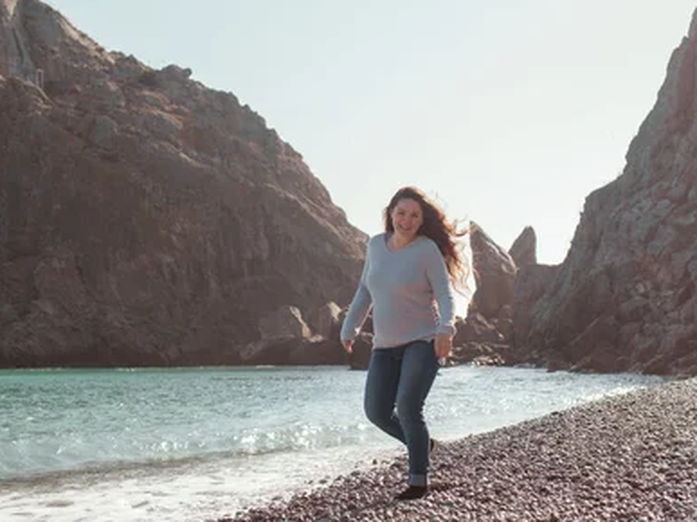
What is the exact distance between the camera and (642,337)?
206 ft

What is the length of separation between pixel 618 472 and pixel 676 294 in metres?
59.3

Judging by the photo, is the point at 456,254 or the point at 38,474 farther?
the point at 38,474

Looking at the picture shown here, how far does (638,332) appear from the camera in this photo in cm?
6457

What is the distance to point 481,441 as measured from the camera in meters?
13.0

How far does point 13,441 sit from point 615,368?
49961mm

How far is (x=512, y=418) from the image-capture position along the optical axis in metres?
22.3

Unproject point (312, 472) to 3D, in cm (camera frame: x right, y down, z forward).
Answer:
(-52, 304, 1256)

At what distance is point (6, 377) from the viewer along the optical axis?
2691 inches

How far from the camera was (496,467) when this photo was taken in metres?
9.72

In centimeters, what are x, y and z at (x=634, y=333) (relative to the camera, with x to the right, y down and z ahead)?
(2079, 530, 6466)

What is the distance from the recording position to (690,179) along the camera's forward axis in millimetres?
68247

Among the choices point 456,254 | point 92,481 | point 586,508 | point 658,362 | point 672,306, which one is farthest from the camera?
point 672,306

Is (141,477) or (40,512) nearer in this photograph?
(40,512)

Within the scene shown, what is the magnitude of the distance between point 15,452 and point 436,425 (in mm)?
9672

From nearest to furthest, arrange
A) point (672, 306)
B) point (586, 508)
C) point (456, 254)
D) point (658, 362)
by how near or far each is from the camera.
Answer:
point (586, 508)
point (456, 254)
point (658, 362)
point (672, 306)

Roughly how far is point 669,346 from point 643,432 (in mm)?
46286

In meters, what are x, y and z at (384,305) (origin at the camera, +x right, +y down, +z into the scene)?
(0.33, 0.41, 8.08)

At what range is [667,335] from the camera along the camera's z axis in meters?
56.9

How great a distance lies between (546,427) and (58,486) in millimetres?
7301

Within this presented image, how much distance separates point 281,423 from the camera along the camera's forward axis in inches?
831

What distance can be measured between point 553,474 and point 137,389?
3848cm

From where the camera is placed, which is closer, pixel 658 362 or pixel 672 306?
pixel 658 362
